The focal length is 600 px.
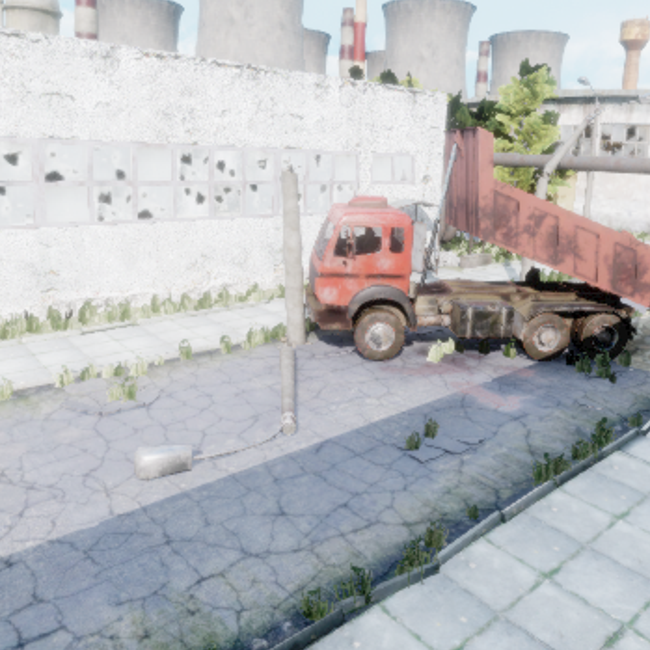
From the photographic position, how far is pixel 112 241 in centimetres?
1818

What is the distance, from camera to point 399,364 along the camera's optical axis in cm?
1509

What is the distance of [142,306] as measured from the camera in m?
17.8

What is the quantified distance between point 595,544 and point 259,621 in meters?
4.64

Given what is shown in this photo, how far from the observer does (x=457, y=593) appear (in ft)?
25.0

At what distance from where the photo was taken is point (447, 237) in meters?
29.3

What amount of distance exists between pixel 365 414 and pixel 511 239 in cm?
574

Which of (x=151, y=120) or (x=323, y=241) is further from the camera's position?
(x=151, y=120)

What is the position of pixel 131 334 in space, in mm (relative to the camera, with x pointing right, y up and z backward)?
(-5276, -141, -16686)

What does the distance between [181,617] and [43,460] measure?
442 centimetres

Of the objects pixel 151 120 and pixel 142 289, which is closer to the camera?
pixel 151 120

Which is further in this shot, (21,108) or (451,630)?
(21,108)

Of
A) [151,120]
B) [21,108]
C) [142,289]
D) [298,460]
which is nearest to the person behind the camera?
[298,460]

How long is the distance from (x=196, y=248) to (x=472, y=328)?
388 inches

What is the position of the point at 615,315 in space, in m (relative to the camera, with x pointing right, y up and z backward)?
(7.58, 0.32, -15.38)

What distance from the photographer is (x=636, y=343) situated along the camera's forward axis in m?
16.6

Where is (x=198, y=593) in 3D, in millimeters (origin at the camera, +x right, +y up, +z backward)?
(-1466, -3066, -7544)

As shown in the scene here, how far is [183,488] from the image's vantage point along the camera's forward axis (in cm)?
960

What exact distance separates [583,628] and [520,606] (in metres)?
0.69

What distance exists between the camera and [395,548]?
8.38 m

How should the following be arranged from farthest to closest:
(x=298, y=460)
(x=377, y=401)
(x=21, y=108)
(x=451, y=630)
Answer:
1. (x=21, y=108)
2. (x=377, y=401)
3. (x=298, y=460)
4. (x=451, y=630)

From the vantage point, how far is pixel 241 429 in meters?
11.5

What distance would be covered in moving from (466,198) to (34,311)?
40.9 feet
